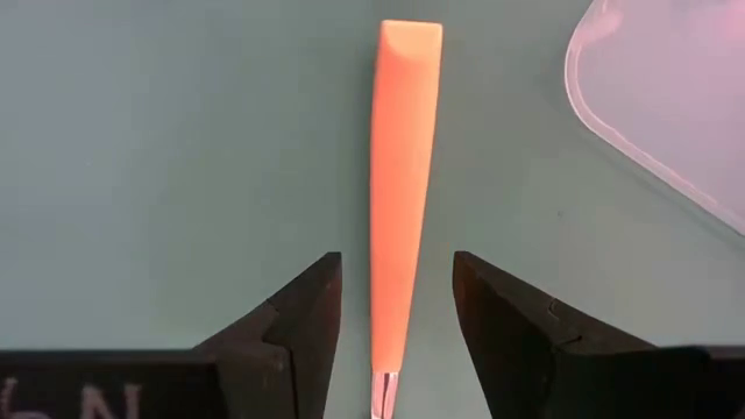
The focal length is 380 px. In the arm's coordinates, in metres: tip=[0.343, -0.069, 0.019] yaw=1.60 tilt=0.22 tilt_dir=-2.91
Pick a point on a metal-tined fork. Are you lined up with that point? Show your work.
Metal-tined fork: at (401, 175)
Where the gripper would land: (403, 253)
Gap right in the image ≈ -0.001 m
Gap up in the image ≈ 0.027 m
Image right, in the arm's axes = (cos(yaw), sin(yaw)) = (cos(1.60), sin(1.60)) = (-0.029, 1.000)
Image up, in the arm's axes = (-sin(yaw), cos(yaw)) = (-1.000, -0.029)
Move = gap right × image right + gap up × image up = -0.001 × (-0.029, 1.000) + 0.027 × (-1.000, -0.029) = (-0.027, -0.002) m
New position = tip + move = (0.343, -0.069) + (-0.027, -0.002) = (0.316, -0.071) m
Distance to move = √((-0.027)² + (-0.002)²) = 0.027 m
Lined up (within 0.02 m)? 0.027 ≥ 0.02, so no
